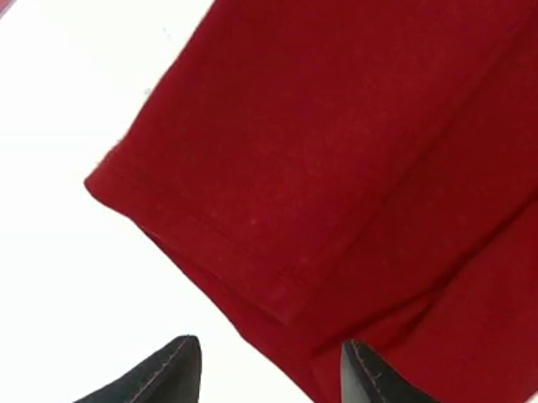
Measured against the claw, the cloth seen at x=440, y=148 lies right.
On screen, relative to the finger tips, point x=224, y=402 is lower.
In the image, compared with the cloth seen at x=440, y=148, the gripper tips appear lower.
